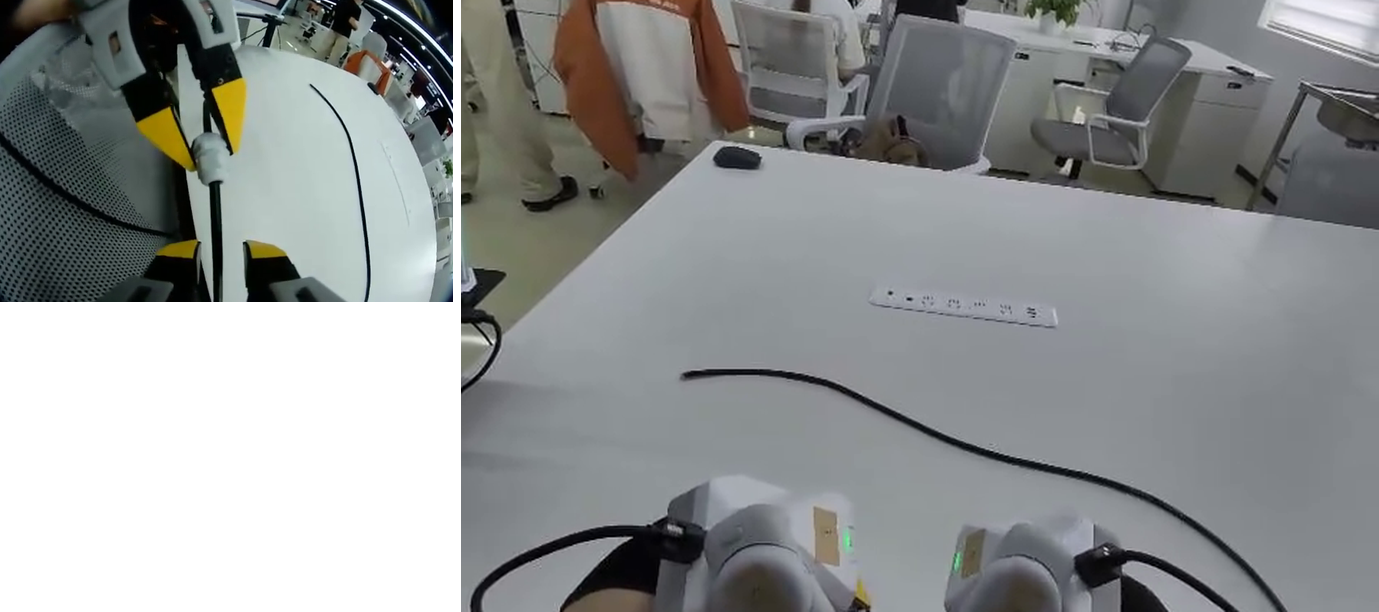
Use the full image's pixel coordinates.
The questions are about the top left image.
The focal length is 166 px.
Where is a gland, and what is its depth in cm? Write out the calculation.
Location: (207, 156)
Opposite edges: (195, 161), (229, 154)
Span in pixels = √((229 - 195)² + (161 - 154)²) = 35 px
Physical span ≈ 2.2 cm
Distance from the camera = focal length × physical span / span in pixels = 166 × 2.2 / 35 = 10.4 cm
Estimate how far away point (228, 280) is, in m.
0.162
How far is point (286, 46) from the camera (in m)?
2.612
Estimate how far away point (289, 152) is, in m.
0.259
